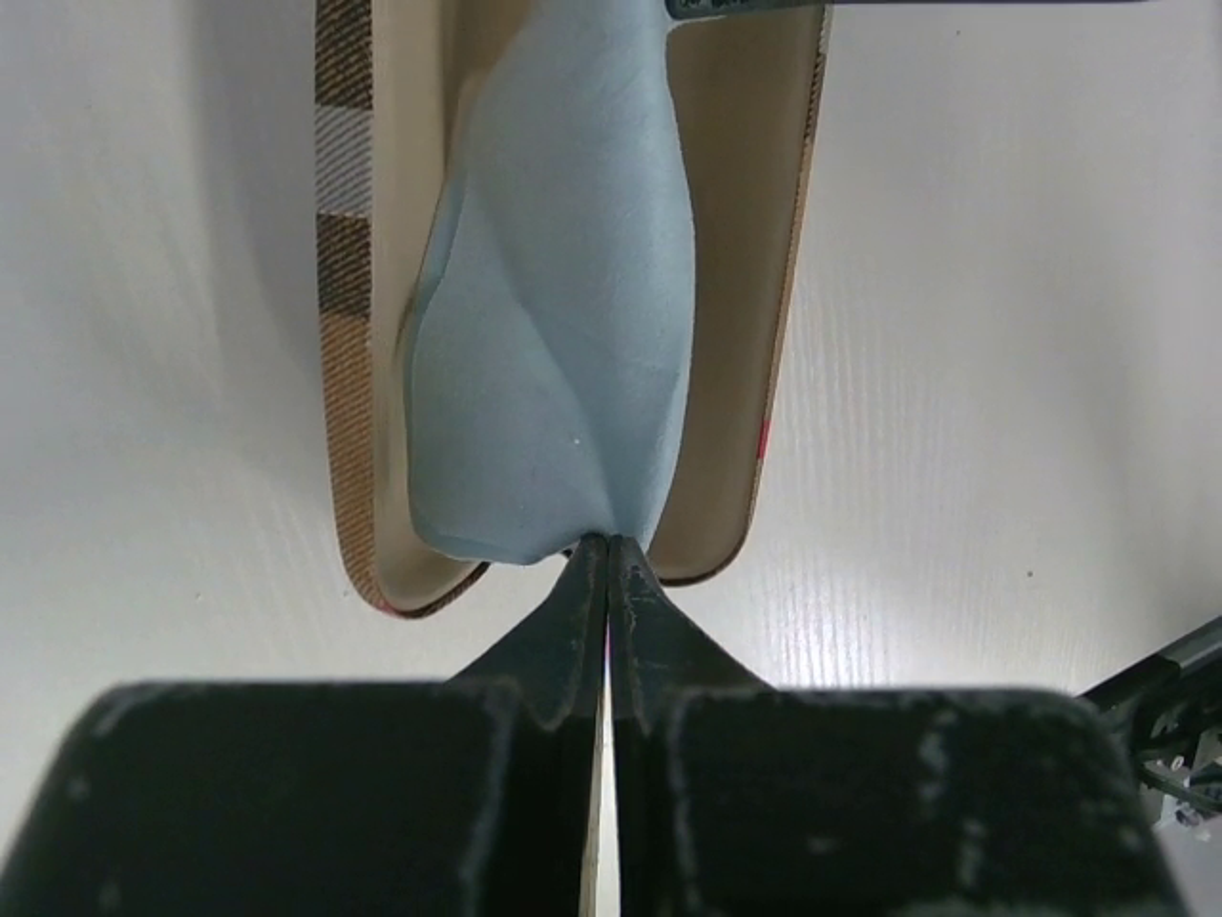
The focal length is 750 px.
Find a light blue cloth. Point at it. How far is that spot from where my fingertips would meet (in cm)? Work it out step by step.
Where the fingertips would meet: pixel (608, 553), depth: about 14.9 cm
Light blue cloth: pixel (548, 348), depth: about 14.2 cm
Forward = object depth - fingertip depth = 14.2 - 14.9 = -0.7 cm
Right of the fingertips: about -1.1 cm
Down from the fingertips: about -4.0 cm
Distance = sqrt(forward^2 + right^2 + down^2) = sqrt((-0.7)^2 + (-1.1)^2 + (-4.0)^2) = 4.2 cm
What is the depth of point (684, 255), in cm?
14.2
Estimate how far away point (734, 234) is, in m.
0.151
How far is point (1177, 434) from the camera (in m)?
0.334
